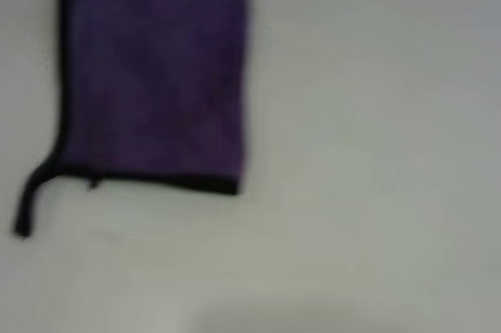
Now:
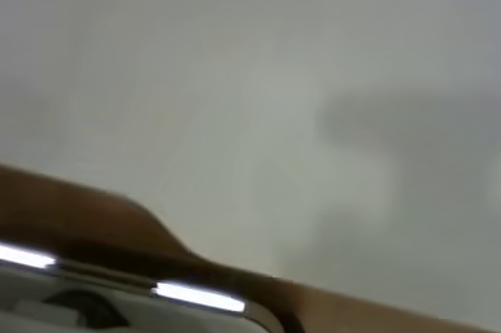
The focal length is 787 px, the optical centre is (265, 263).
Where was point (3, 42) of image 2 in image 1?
out of view
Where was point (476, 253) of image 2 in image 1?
out of view
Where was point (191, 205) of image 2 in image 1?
out of view
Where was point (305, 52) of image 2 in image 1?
out of view
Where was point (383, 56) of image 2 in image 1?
out of view
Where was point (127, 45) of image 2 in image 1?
out of view
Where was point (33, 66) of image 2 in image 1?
out of view
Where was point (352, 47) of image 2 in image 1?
out of view
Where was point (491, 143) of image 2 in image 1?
out of view
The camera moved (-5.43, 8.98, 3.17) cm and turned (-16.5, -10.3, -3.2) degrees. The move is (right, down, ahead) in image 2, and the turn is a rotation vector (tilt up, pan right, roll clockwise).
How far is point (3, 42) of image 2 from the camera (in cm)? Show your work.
Same point in image 1: out of view, so can't triangulate
Depth by eye: about 44.3 cm
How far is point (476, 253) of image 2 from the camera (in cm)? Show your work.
Same point in image 1: out of view, so can't triangulate
Depth by eye: about 45.0 cm
